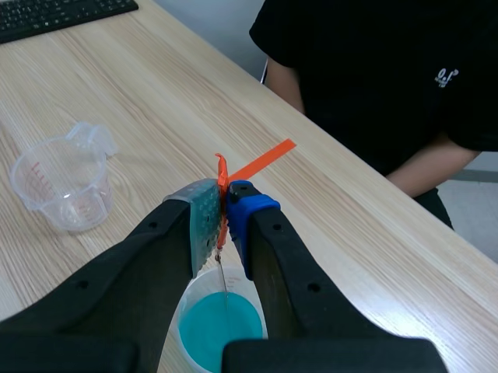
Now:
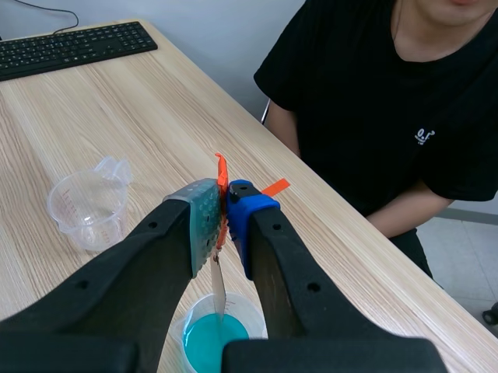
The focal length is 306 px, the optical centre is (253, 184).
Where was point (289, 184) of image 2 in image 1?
[295, 145]
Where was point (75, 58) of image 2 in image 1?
[46, 23]
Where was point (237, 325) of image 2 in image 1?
[245, 303]
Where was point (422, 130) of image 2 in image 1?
[443, 70]
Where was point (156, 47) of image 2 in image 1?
[136, 7]
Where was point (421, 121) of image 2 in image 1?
[445, 59]
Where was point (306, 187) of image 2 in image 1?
[315, 147]
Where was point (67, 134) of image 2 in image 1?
[41, 106]
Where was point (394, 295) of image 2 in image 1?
[423, 260]
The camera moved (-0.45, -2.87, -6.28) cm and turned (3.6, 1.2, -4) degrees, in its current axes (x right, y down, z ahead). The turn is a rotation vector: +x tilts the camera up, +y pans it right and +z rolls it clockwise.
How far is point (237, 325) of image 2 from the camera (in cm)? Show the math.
Match in image 1: (245, 303)
Lens distortion: small
With the camera's turn undone = (245, 303) rotated by (-3.6, -1.2, 4) degrees = (229, 325)
Parallax in x = 229 - 237 = -8 px, too small to triangulate
Depth: about 36.9 cm
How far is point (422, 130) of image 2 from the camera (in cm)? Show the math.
Match in image 1: (443, 70)
Lens distortion: small
With the camera's turn undone = (443, 70) rotated by (-3.6, -1.2, 4) degrees = (437, 105)
Parallax in y = 105 - 130 = -25 px
Pixels from centre = 105 - 184 = -79 px
Depth = (focal length * move down - pixels from centre * move ahead) / parallax = (306 * (-2.87) - (-79) * (-6.28)) / (-25) = (-878.22 - 496.12) / (-25) = -1374.34 / (-25) = 55.0 cm
